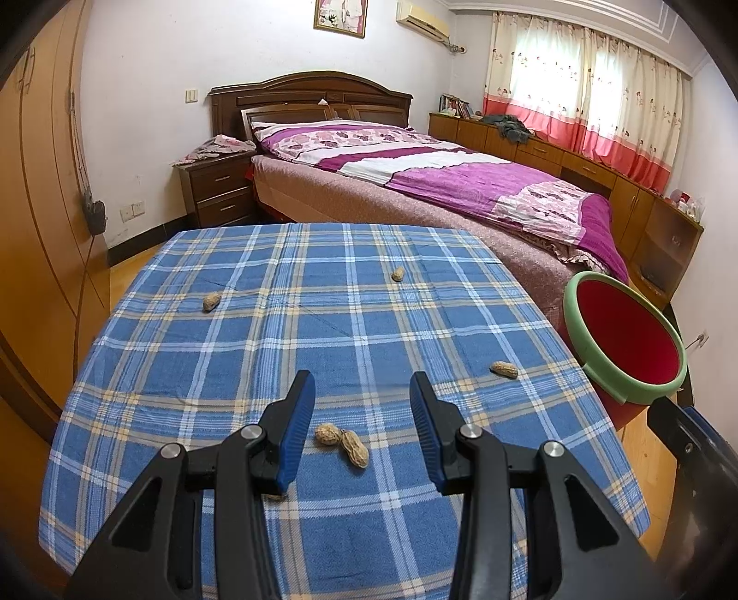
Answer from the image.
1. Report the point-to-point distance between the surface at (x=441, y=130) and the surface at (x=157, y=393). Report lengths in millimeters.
I get 3670 millimeters.
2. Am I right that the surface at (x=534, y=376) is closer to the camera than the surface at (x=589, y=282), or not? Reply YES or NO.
YES
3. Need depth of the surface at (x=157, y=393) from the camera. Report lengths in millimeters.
About 196 millimeters from the camera.
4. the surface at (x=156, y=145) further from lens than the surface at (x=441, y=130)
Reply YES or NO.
NO
